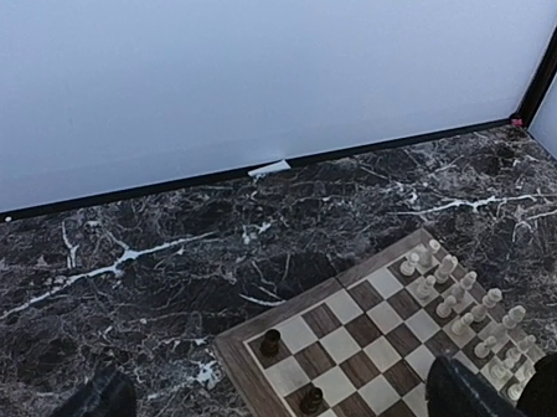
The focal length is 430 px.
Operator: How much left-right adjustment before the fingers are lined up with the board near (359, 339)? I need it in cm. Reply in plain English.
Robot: The horizontal offset in the image from the tool tip to the board near (359, 339) is 8.0 cm to the right.
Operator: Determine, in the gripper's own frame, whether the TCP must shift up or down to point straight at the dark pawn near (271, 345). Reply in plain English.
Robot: In the gripper's frame, the vertical direction toward the dark pawn near (271, 345) is down.
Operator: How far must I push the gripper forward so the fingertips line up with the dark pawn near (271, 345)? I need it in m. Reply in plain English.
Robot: The forward offset of the dark pawn near (271, 345) from the gripper's fingertips along the gripper's pointing direction is 0.194 m.
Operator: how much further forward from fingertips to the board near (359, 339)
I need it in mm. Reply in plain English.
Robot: Only counting the approach direction, the board near (359, 339) is forward of the fingertip plane by 218 mm.
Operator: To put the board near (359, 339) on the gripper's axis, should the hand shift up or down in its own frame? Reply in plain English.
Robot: To aim directly at the board near (359, 339), the end effector must shift, in its own frame, down.
